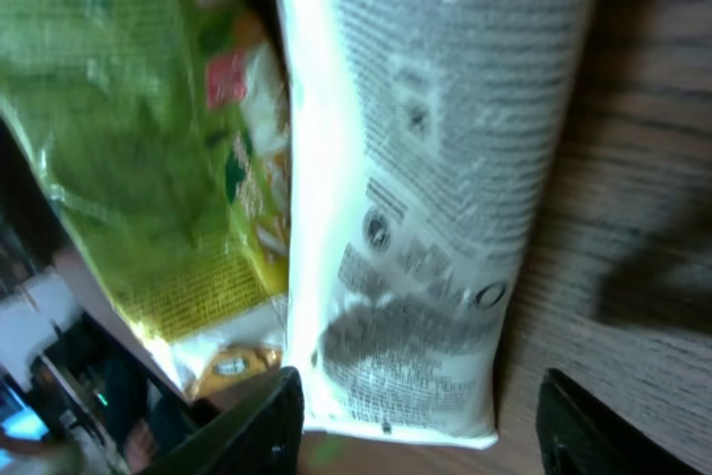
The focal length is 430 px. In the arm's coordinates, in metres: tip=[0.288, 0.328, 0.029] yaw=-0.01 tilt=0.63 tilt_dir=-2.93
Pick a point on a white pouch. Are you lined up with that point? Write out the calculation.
White pouch: pixel (383, 157)
Spot straight below the gripper: (447, 357)
Gap right in the picture ≈ -0.013 m
Gap up in the picture ≈ 0.050 m
Picture right, in the arm's axes = (cos(yaw), sin(yaw)) = (cos(-0.01), sin(-0.01)) = (1.000, -0.010)
Picture up, in the arm's axes = (-sin(yaw), cos(yaw)) = (0.010, 1.000)
Move = gap right * picture right + gap up * picture up = -0.013 * (1.000, -0.010) + 0.050 * (0.010, 1.000) = (-0.012, 0.050) m
New position = tip + move = (0.288, 0.328) + (-0.012, 0.050) = (0.276, 0.378) m
Length of the move = sqrt((-0.012)^2 + 0.050^2) = 0.051 m
Lined up (within 0.02 m)? 0.051 >= 0.02, so no
